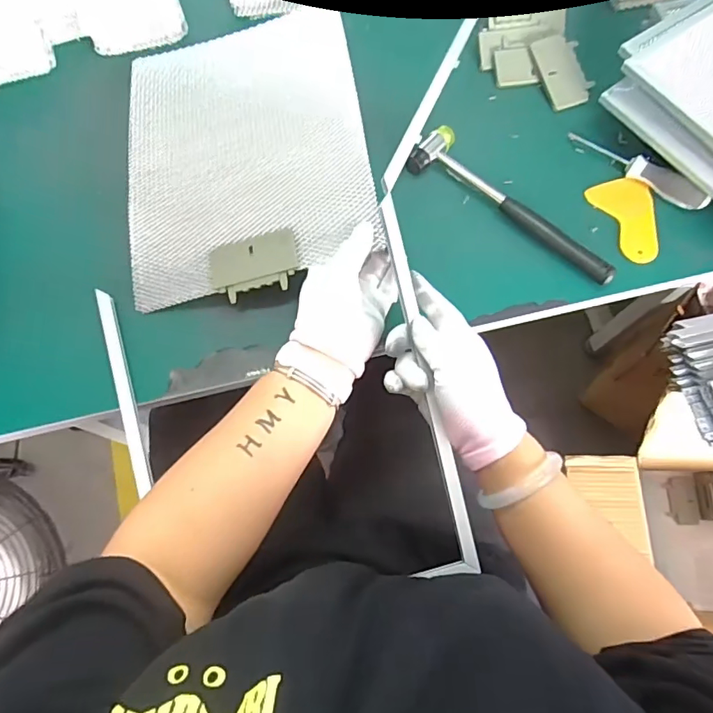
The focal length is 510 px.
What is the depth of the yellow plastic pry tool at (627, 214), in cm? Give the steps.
Edges: (600, 183), (652, 261)
Real span across the view ≈ 10.1 cm
Span in pixels = √((652 - 600)² + (261 - 183)²) = 94 px
Depth = focal length × real span / span in pixels = 510 × 10.1 / 94 = 54.8 cm
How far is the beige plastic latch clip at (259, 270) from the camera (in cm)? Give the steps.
Edges: (210, 279), (297, 255)
Real span across the view ≈ 8.6 cm
Span in pixels = √((297 - 210)² + (279 - 255)²) = 90 px
Depth = focal length × real span / span in pixels = 510 × 8.6 / 90 = 48.7 cm
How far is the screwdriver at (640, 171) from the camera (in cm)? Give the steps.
Edges: (572, 132), (699, 210)
Real span across the view ≈ 16.2 cm
Span in pixels = √((699 - 572)² + (210 - 132)²) = 149 px
Depth = focal length × real span / span in pixels = 510 × 16.2 / 149 = 55.4 cm
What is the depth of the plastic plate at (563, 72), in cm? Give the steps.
Edges: (545, 37), (574, 106)
Real span across the view ≈ 8.8 cm
Span in pixels = √((574 - 545)² + (106 - 37)²) = 75 px
Depth = focal length × real span / span in pixels = 510 × 8.8 / 75 = 59.8 cm
